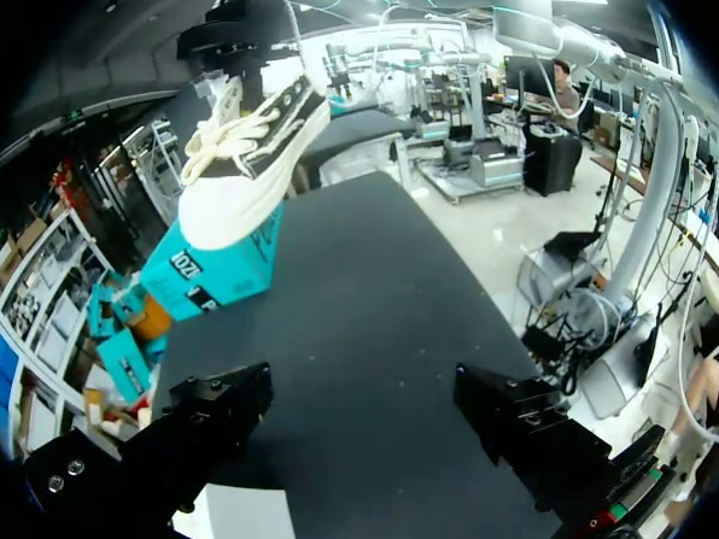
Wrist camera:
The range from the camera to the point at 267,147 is 7.4 inches.
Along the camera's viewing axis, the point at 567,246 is 32.8 inches out.
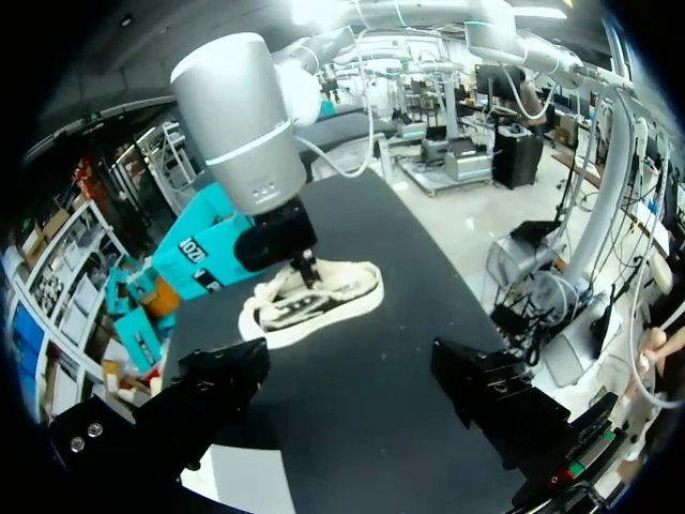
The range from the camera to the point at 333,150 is 49.9 inches.
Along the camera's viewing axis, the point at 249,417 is 10.8 inches out.
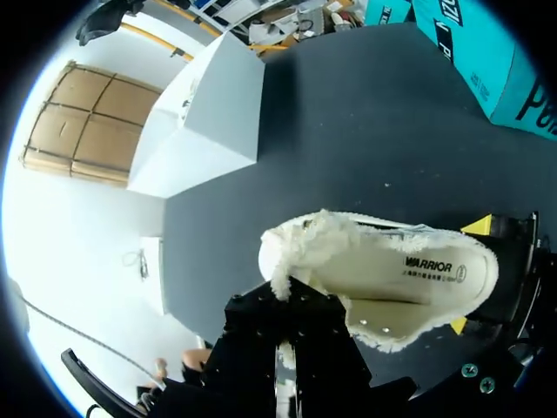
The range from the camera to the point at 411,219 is 6.5 inches.
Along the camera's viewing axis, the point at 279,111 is 11.3 inches out.
